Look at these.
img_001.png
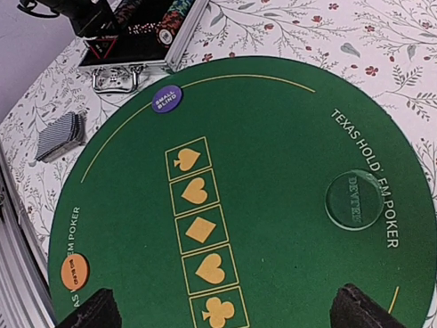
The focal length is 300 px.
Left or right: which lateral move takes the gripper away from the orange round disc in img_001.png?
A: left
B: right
B

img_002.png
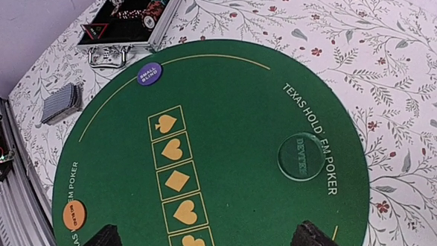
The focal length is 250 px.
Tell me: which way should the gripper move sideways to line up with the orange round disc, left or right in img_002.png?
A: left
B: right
A

